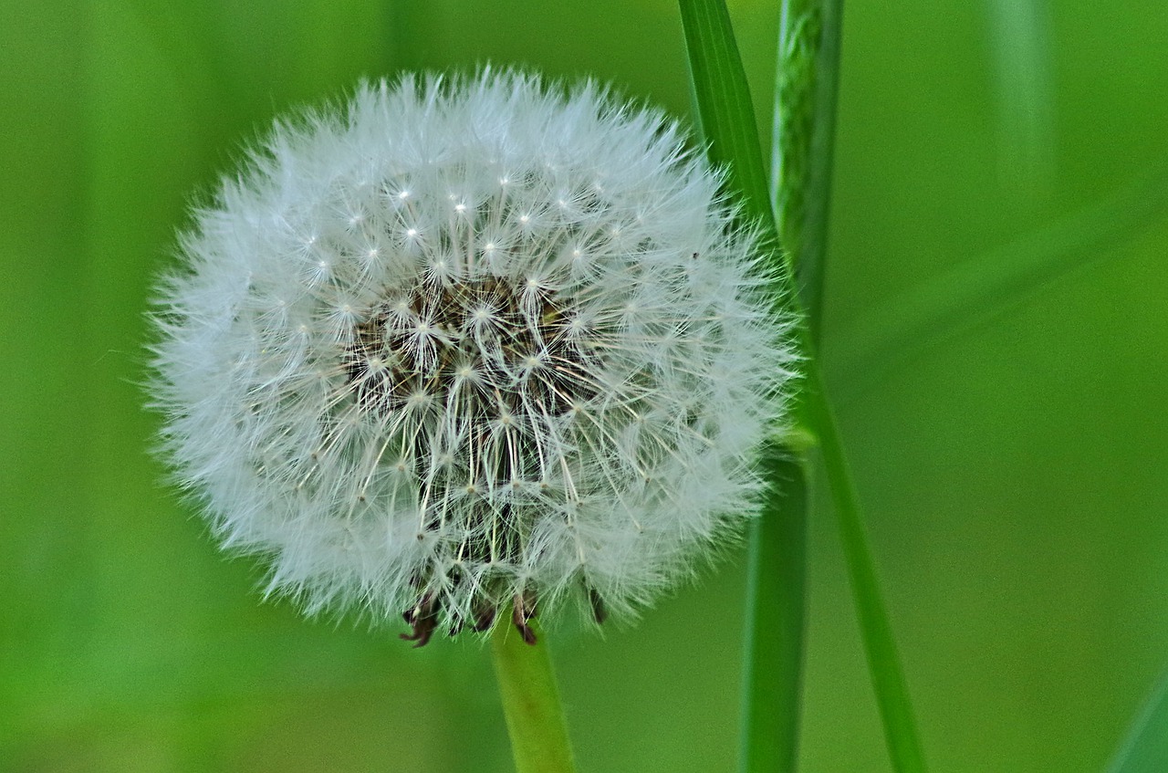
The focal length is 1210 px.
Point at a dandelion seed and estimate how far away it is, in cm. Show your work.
Location: (472, 356)
Edges: (154, 360), (789, 356)
Size in pixels = √((789 − 154)² + (360 − 356)²) = 635 px
Actual size ≈ 4.5 cm
Distance from the camera = focal length × actual size / size in pixels = 1210 × 4.5 / 635 = 8.6 cm
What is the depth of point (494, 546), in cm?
8.1
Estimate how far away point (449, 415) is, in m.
0.082
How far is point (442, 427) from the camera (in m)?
0.082
